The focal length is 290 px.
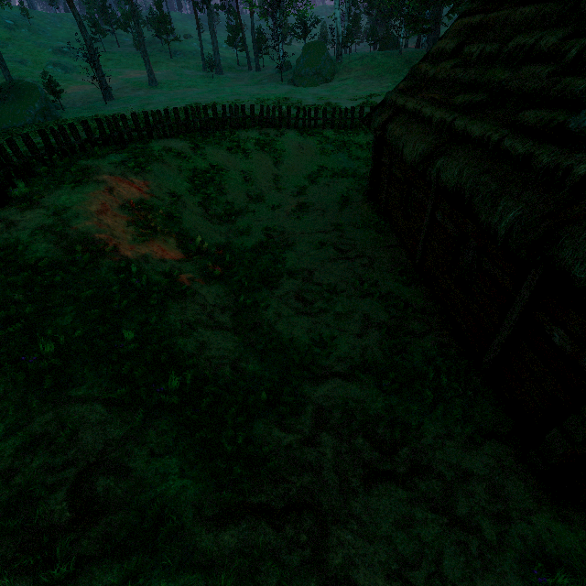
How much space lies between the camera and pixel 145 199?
10.6 metres

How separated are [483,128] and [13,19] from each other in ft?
321

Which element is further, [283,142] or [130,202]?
[283,142]

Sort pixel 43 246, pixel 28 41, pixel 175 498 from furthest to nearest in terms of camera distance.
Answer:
1. pixel 28 41
2. pixel 43 246
3. pixel 175 498

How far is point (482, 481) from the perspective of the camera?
477 centimetres

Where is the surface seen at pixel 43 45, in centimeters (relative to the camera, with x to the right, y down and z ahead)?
(-4809, -4773, 5647)

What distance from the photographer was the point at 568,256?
381 cm

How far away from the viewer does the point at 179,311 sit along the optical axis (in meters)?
7.49

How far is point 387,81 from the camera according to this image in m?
37.2

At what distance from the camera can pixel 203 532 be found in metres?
3.69

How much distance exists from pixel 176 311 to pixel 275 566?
218 inches

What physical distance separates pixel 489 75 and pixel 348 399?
8.02 metres

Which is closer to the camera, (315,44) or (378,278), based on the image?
(378,278)

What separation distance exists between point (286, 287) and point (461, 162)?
17.7 ft

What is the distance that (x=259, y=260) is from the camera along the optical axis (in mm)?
10289

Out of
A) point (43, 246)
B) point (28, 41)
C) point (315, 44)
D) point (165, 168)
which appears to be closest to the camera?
point (43, 246)

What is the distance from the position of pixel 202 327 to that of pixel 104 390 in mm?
2635

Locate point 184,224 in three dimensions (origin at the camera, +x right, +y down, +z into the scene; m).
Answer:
(-4.09, -2.57, 11.03)

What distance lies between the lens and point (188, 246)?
10.1 m

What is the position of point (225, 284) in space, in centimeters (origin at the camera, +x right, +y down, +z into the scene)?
(-216, -28, 939)

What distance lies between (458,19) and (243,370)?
13.6 metres

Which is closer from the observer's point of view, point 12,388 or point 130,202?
point 12,388

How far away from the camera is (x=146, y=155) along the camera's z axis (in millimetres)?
12430
